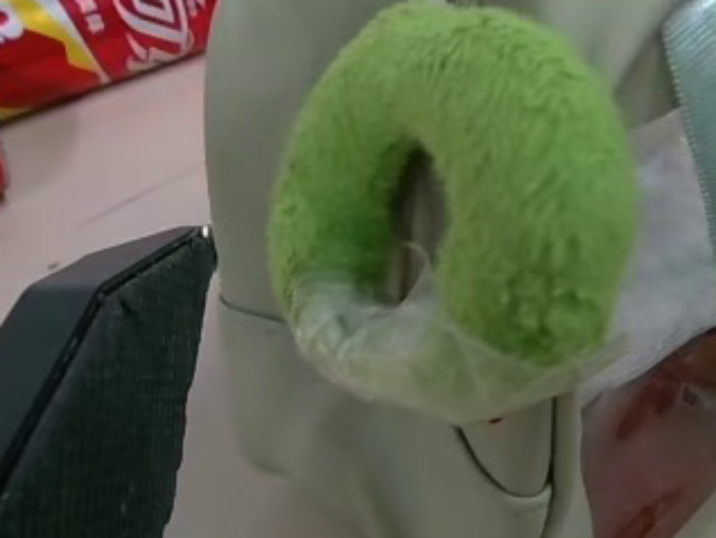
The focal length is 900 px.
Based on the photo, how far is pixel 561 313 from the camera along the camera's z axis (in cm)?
9.8

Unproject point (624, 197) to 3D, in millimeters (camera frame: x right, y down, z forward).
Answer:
(30, -8, 100)

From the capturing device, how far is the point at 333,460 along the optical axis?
0.604ft

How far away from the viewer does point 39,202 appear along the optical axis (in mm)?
351

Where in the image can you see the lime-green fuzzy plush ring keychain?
(452, 197)

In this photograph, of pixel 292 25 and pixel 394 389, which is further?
pixel 292 25

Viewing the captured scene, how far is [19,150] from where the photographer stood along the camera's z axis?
38.1 centimetres

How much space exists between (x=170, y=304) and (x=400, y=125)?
0.041 meters

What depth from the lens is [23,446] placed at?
0.065 m

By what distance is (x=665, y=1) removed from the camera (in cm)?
13.1

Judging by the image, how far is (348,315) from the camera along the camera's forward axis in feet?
0.403

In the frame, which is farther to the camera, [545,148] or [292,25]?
[292,25]

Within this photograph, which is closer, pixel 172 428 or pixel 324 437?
pixel 172 428

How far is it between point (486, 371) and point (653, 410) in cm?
11.2

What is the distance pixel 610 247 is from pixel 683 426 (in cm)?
12.9

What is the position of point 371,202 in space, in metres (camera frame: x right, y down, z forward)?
(0.002, -0.009, 0.125)

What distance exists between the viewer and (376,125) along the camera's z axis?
119 millimetres

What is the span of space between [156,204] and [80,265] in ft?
0.873
